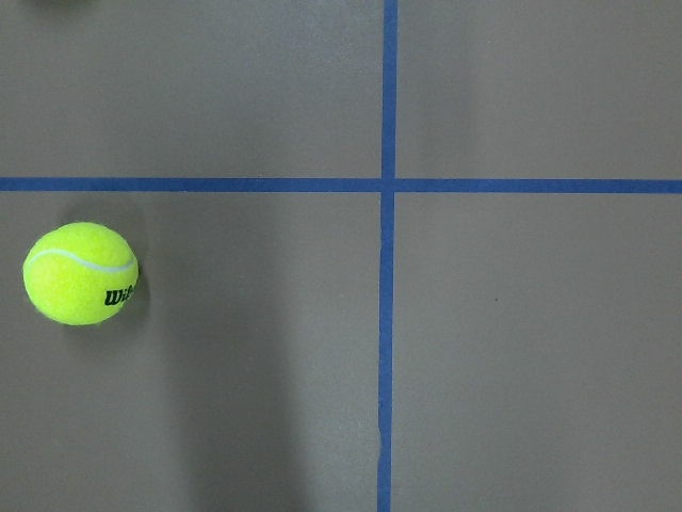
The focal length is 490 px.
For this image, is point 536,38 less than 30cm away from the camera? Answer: no
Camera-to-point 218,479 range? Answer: 37.1cm
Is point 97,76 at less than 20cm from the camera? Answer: no
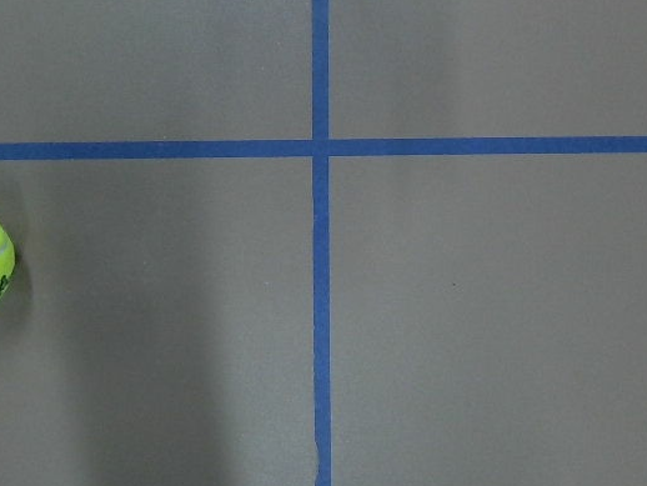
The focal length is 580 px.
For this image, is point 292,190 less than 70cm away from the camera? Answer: yes
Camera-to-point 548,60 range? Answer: 35.3cm
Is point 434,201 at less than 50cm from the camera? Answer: yes
